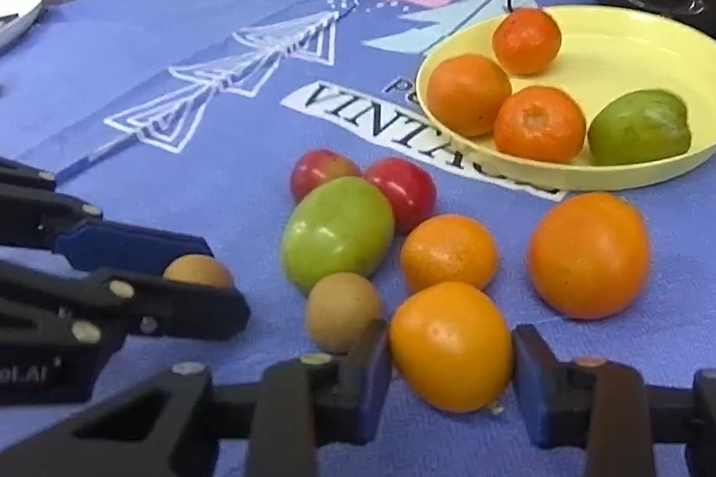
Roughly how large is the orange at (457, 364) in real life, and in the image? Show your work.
Real size: about 3.1 cm
Edges: (431, 286), (473, 412)
Size in the image = sqrt((473 - 431)^2 + (412 - 286)^2) = 133 px
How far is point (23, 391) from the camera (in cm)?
9.7
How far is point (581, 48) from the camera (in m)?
0.364
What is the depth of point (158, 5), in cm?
50.7
